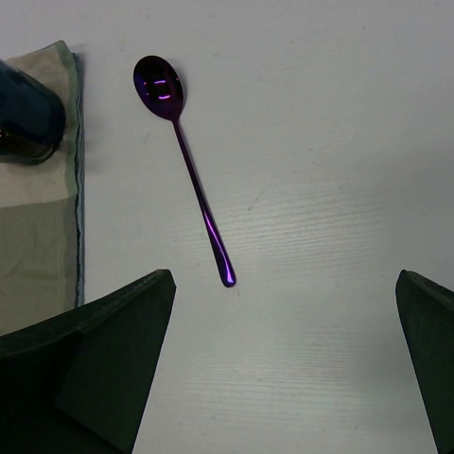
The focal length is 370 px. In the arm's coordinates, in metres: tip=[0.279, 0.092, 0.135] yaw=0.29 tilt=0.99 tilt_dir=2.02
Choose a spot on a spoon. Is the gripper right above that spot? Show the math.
Spoon: pixel (158, 85)
Going straight down, the gripper lands at: (327, 273)
Gap right in the image ≈ -0.135 m
Gap up in the image ≈ 0.155 m
Image right, in the arm's axes = (cos(yaw), sin(yaw)) = (cos(0.29), sin(0.29)) = (0.958, 0.286)
Image up, in the arm's axes = (-sin(yaw), cos(yaw)) = (-0.286, 0.958)
Move = gap right × image right + gap up × image up = -0.135 × (0.958, 0.286) + 0.155 × (-0.286, 0.958) = (-0.174, 0.110) m
Target = tip + move = (0.279, 0.092) + (-0.174, 0.110) = (0.105, 0.202) m
Length of the move = √((-0.174)² + 0.110²) = 0.206 m
Lined up (within 0.02 m)? 0.206 ≥ 0.02, so no
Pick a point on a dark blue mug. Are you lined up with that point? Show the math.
Dark blue mug: pixel (24, 113)
Going straight down, the gripper lands at: (327, 273)
Gap right in the image ≈ -0.240 m
Gap up in the image ≈ 0.130 m
Image right, in the arm's axes = (cos(yaw), sin(yaw)) = (cos(0.29), sin(0.29)) = (0.958, 0.286)
Image up, in the arm's axes = (-sin(yaw), cos(yaw)) = (-0.286, 0.958)
Move = gap right × image right + gap up × image up = -0.240 × (0.958, 0.286) + 0.130 × (-0.286, 0.958) = (-0.267, 0.056) m
Target = tip + move = (0.279, 0.092) + (-0.267, 0.056) = (0.012, 0.148) m
Length of the move = √((-0.267)² + 0.056²) = 0.273 m
Lined up (within 0.02 m)? 0.273 ≥ 0.02, so no
